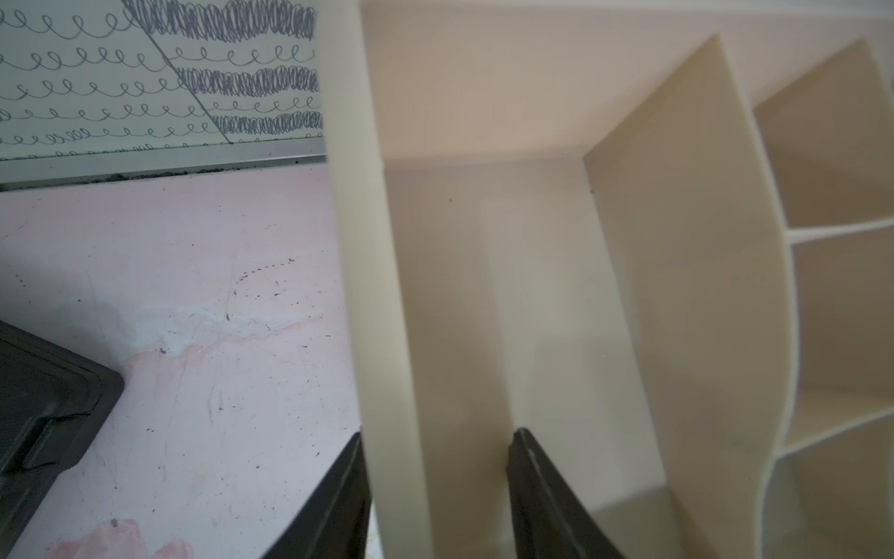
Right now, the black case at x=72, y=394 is 29 cm from the gripper tips.
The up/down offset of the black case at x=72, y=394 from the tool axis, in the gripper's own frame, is 8 cm down.
